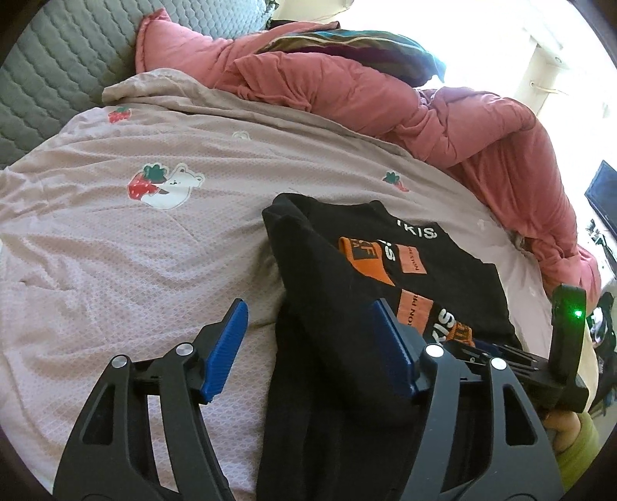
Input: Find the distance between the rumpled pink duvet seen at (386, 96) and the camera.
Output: around 45.0 centimeters
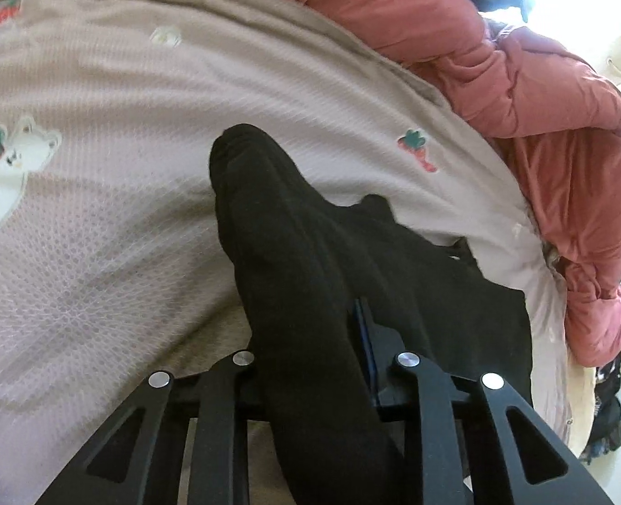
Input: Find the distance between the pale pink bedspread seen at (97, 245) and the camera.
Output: around 11.8 centimeters
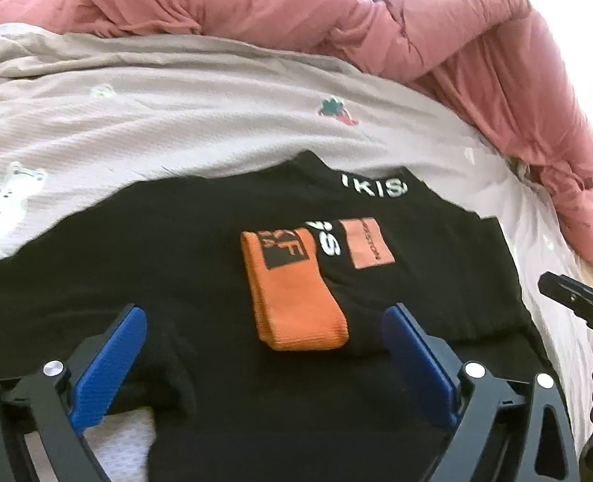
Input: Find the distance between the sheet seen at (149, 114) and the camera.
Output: around 25.6 centimeters
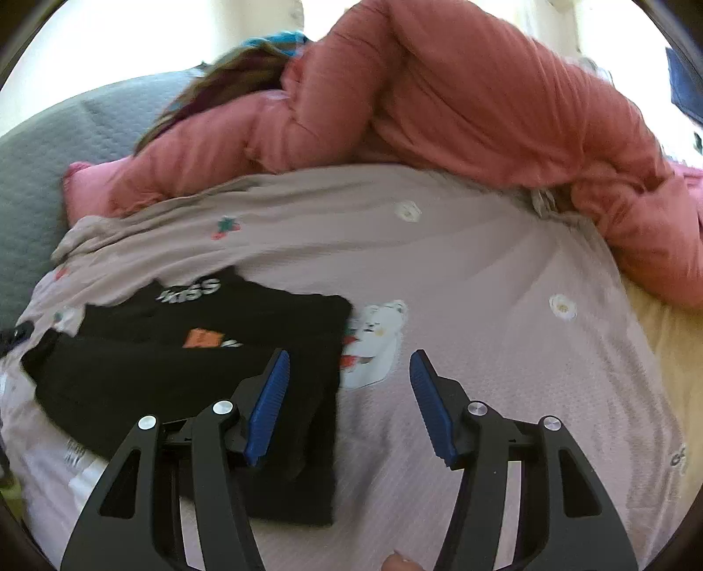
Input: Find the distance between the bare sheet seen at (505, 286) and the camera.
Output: around 24.2 centimeters
